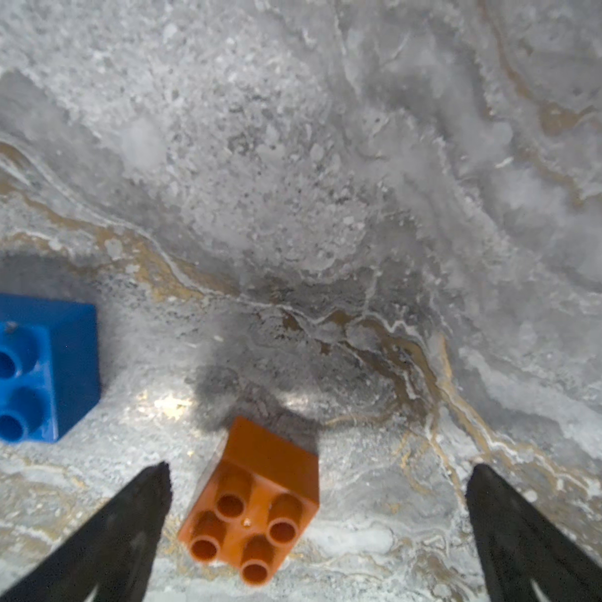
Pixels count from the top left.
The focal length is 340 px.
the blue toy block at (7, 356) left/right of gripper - left
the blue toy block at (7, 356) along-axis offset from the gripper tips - 0.7cm
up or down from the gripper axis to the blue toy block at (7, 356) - up
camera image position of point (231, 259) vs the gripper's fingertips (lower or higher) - higher
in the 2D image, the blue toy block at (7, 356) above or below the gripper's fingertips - above
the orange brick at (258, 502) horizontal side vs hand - left
